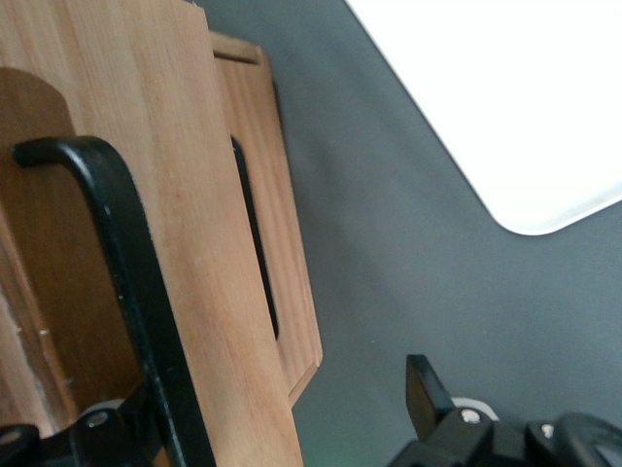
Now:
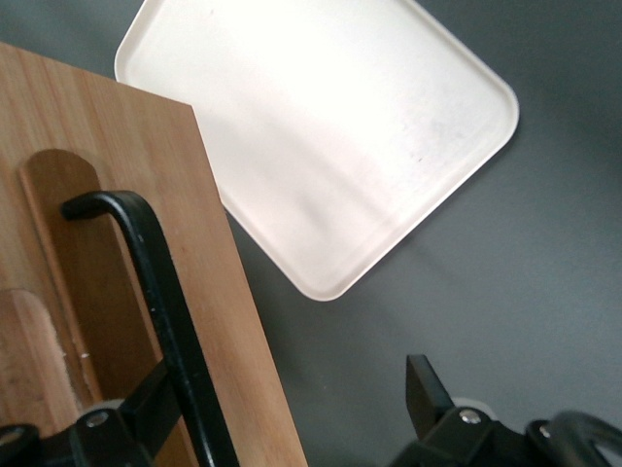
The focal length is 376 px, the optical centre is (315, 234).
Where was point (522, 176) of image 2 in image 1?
out of view
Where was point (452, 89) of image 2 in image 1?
out of view
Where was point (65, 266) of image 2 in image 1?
moved
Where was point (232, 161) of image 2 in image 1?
[432, 30]
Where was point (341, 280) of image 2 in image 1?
[553, 213]
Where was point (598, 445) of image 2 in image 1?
on the gripper
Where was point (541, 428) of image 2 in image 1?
on the gripper
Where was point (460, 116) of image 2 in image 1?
out of view
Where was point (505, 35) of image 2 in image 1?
out of view
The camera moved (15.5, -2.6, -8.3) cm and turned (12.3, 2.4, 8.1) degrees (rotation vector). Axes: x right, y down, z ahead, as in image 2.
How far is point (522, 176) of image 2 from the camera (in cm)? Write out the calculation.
Match in image 1: out of view, so can't triangulate
Estimated depth ≈ 32.5 cm
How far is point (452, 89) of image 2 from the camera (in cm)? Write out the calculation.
Match in image 1: out of view, so can't triangulate
Estimated depth ≈ 33.4 cm
